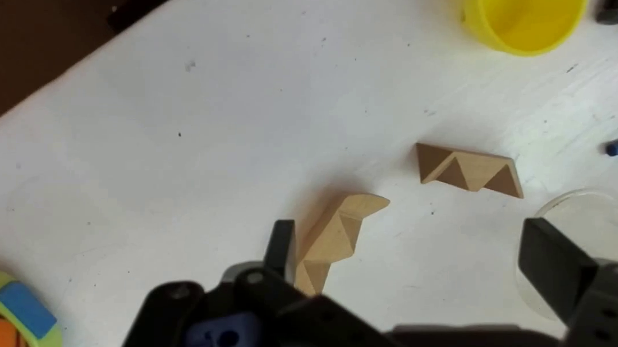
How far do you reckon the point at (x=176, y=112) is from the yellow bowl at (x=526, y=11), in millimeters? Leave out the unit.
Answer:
197
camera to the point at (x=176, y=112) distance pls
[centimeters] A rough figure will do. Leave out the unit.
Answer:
23
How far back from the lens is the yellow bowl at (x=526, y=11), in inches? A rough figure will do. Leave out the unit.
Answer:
9
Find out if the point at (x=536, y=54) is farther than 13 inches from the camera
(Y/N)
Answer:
N
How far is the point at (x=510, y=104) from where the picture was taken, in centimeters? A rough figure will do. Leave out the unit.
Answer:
24
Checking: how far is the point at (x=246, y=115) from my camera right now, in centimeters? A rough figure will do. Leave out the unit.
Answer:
23
